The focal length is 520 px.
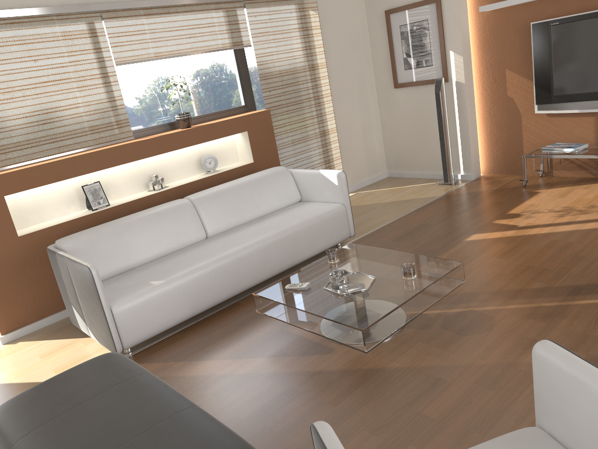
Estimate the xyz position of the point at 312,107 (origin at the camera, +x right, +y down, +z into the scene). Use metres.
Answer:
(0.15, -1.30, 5.77)

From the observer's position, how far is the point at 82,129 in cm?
416

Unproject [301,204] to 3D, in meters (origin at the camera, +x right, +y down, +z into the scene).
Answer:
(0.02, -0.18, 4.70)

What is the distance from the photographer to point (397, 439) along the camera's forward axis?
2177mm

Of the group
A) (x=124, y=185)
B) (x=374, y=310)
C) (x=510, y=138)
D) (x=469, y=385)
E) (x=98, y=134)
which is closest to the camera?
(x=469, y=385)

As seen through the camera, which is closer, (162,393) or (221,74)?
(162,393)

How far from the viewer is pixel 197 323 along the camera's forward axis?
3602mm

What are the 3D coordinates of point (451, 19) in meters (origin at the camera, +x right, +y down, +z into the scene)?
(1.60, -2.15, 5.44)

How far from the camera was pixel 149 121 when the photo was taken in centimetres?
481

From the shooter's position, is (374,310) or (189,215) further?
(189,215)

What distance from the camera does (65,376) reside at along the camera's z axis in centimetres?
250

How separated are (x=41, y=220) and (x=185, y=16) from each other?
7.13 feet

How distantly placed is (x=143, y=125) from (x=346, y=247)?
2353mm

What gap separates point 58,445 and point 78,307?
1671 millimetres

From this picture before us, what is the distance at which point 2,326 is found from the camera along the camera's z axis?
3850 mm

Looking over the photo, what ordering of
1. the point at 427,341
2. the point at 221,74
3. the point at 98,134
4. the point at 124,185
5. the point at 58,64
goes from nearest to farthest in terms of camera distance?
the point at 427,341
the point at 58,64
the point at 98,134
the point at 124,185
the point at 221,74

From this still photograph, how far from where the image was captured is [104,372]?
246 centimetres

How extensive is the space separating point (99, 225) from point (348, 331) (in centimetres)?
215

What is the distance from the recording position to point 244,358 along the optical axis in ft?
9.96

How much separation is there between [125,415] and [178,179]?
3.15 meters

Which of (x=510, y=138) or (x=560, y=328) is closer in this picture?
(x=560, y=328)

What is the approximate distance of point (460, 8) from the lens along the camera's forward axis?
17.6ft

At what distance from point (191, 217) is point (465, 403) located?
2577mm
